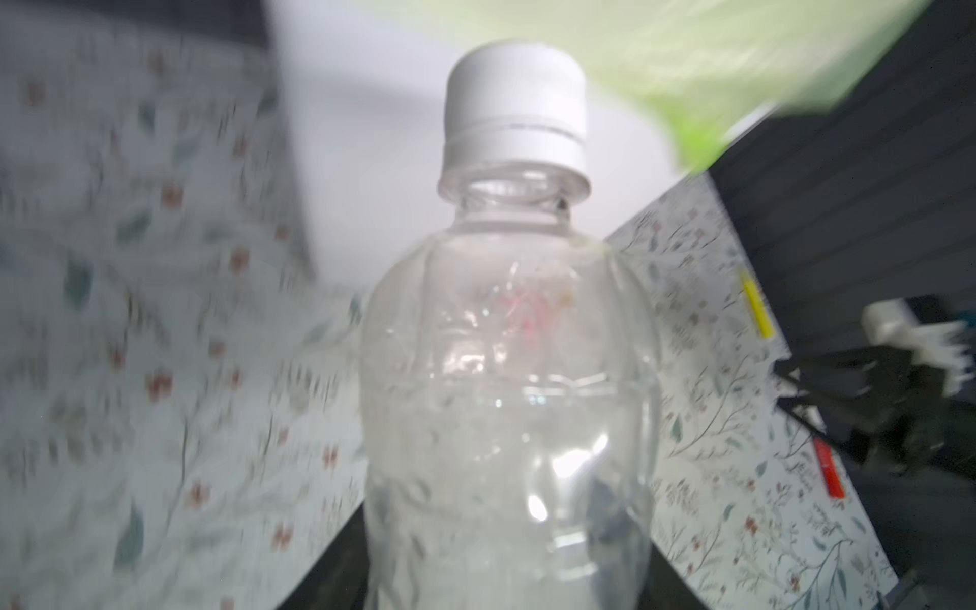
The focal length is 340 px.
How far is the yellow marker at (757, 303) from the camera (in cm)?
55.5
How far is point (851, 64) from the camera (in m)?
0.168
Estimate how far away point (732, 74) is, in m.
0.165
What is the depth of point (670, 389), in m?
0.444
